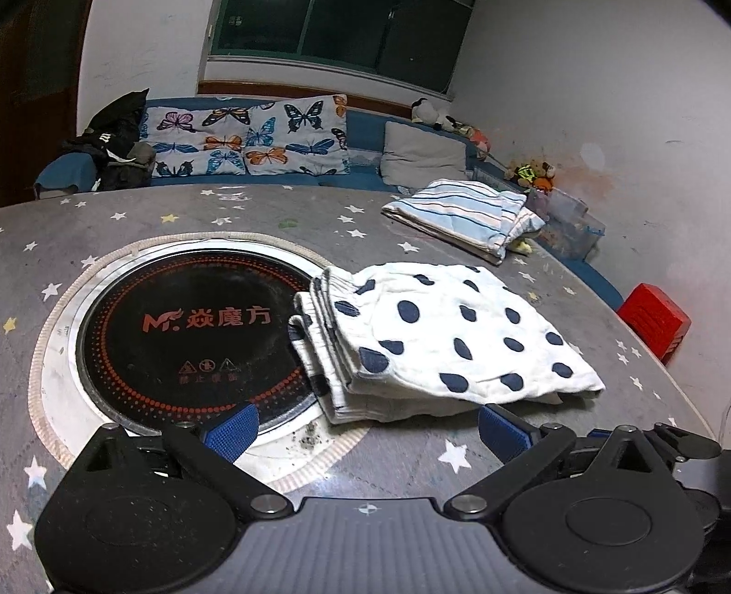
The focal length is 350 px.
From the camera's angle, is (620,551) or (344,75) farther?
(344,75)

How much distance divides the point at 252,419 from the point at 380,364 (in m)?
0.086

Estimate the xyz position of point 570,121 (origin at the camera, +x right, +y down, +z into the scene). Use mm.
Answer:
(1250, -1112, 1651)

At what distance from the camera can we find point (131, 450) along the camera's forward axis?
0.228ft

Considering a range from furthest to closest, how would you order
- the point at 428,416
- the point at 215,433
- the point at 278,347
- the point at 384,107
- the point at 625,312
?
the point at 384,107 > the point at 625,312 > the point at 278,347 > the point at 428,416 > the point at 215,433

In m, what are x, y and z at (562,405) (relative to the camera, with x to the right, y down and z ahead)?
(0.183, 0.097, 0.270)

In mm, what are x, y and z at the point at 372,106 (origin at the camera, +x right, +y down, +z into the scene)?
(48, -1321, 2131)

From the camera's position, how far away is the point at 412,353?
8.99 inches

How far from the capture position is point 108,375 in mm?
195

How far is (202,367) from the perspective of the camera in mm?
226

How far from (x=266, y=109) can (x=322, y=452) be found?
6.034ft

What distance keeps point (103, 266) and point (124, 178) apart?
48.19 inches

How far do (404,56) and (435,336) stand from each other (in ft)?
9.850

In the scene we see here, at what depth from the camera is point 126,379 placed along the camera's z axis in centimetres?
19.8

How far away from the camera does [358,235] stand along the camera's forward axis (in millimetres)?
449

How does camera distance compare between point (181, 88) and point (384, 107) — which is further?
point (384, 107)

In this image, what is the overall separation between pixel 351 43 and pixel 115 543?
3.005m

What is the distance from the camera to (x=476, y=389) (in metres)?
0.220

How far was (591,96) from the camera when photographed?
1.472 meters

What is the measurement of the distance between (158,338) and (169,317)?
0.027 metres

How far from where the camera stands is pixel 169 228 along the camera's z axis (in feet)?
1.213

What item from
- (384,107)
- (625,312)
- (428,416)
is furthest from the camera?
(384,107)

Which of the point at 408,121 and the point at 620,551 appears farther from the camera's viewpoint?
the point at 408,121
